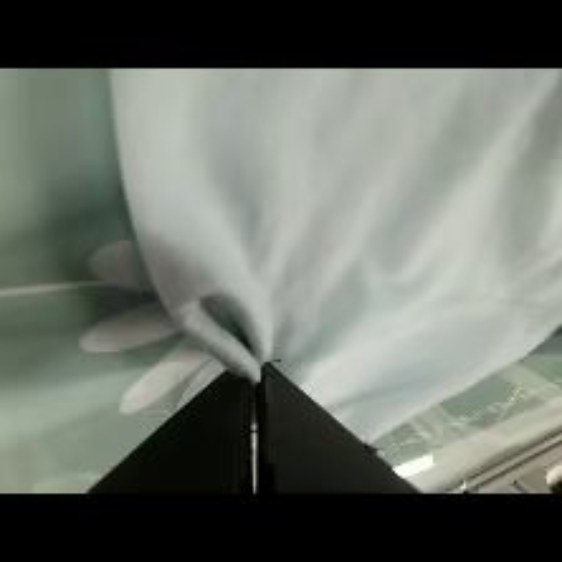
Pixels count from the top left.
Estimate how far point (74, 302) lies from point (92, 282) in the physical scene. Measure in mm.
Roughly 6 mm in a straight line.
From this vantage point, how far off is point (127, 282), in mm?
134 mm or so.
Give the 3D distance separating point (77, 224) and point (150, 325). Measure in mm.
36 mm
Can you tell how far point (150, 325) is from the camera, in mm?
Around 146 mm.
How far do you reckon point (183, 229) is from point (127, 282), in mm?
~18 mm
